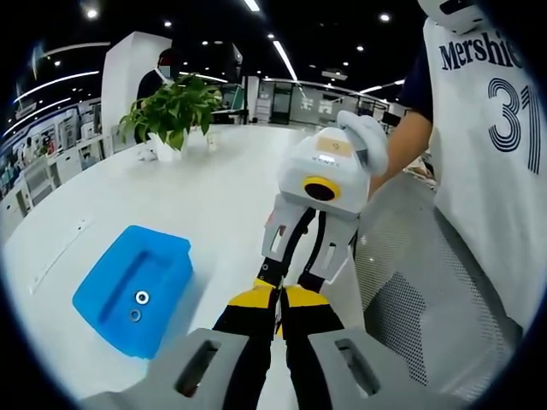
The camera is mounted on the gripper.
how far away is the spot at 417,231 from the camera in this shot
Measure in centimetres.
21.8 centimetres
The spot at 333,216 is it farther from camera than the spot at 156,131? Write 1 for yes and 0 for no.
0
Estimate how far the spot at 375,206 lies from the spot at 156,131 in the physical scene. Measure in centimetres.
63.9 centimetres
